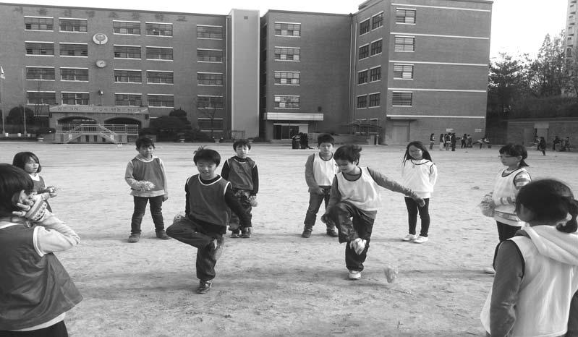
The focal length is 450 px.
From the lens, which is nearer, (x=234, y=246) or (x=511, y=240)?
(x=511, y=240)

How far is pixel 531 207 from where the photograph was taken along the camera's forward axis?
7.20 feet

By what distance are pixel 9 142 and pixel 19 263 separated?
50.4 metres

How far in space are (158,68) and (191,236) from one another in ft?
190

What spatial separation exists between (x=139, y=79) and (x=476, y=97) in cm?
4179

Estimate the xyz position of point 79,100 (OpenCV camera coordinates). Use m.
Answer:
(-26.72, -8.71, 56.91)

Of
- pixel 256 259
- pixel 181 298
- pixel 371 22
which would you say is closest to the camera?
pixel 181 298

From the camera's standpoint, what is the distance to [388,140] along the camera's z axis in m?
50.7

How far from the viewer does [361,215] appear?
4.95 metres

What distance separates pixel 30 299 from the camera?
2.38 m

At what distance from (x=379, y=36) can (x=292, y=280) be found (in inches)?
1983

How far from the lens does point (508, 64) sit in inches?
2377

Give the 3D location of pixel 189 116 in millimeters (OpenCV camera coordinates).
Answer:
(-13363, -6924, 59812)

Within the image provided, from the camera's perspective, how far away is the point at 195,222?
4699mm

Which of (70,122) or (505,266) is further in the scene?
(70,122)

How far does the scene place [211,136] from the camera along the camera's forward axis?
5831cm

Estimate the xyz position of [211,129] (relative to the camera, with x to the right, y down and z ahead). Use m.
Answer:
(-10.29, -5.24, 59.41)

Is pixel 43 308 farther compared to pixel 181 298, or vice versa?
pixel 181 298

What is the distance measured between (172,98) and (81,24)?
14.4m

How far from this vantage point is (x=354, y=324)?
3.84 meters

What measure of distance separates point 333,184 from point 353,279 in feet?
3.54

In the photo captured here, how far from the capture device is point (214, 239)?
4.60 meters

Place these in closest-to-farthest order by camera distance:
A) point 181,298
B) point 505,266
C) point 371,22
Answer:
1. point 505,266
2. point 181,298
3. point 371,22
